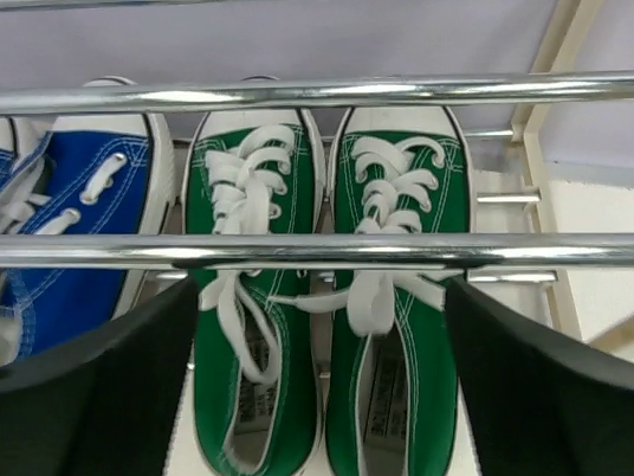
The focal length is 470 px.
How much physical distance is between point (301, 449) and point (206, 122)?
20.0cm

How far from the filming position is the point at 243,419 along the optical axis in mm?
210

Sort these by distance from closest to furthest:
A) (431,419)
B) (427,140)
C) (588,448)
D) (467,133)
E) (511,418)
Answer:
(588,448), (511,418), (431,419), (427,140), (467,133)

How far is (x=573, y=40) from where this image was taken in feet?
0.860

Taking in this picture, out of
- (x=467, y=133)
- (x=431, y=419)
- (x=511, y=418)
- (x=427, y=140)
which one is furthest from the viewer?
(x=467, y=133)

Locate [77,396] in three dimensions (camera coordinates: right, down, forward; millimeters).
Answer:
(-41, 27, 80)

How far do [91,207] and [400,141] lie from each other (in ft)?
0.615

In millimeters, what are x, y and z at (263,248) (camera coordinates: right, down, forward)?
(-14, 3, 122)

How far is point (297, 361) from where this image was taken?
0.216m

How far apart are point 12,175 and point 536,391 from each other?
30.3 cm

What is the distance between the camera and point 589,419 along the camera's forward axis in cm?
6.9

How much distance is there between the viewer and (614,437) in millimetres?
63

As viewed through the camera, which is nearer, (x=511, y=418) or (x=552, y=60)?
(x=511, y=418)

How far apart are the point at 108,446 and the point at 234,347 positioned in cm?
11.6

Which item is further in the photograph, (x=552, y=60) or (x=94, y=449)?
(x=552, y=60)

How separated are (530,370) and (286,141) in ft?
0.702

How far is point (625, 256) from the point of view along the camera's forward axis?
109mm

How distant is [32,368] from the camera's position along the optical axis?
8.2cm

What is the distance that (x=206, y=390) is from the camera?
0.213 m

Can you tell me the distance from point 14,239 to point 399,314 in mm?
149

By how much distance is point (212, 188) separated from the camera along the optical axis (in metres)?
0.270

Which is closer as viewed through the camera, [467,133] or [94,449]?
[94,449]

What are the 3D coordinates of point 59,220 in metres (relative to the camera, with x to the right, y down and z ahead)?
(-0.146, -0.010, 0.266)
